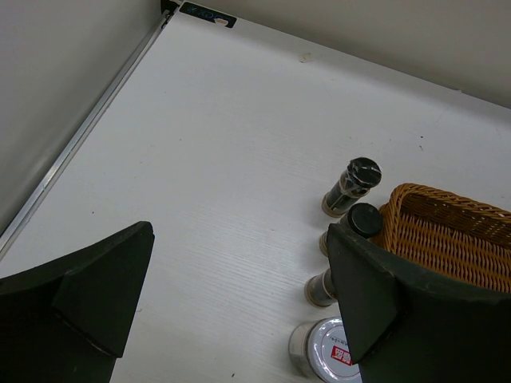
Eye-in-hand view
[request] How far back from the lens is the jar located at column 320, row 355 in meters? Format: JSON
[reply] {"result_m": 0.287}
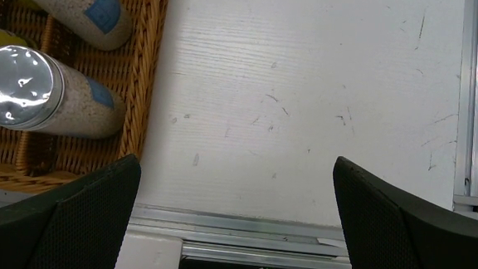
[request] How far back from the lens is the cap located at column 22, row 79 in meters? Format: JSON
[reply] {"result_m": 0.215}
